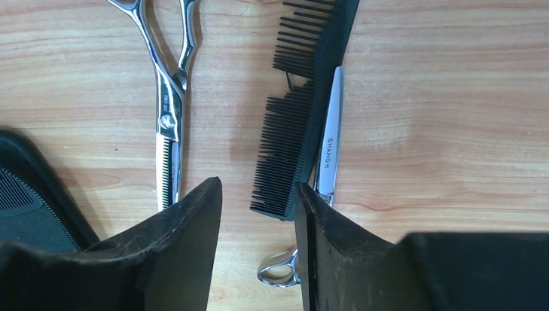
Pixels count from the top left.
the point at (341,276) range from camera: 5.0 cm
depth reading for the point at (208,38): 13.1 cm
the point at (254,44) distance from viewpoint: 13.1 cm
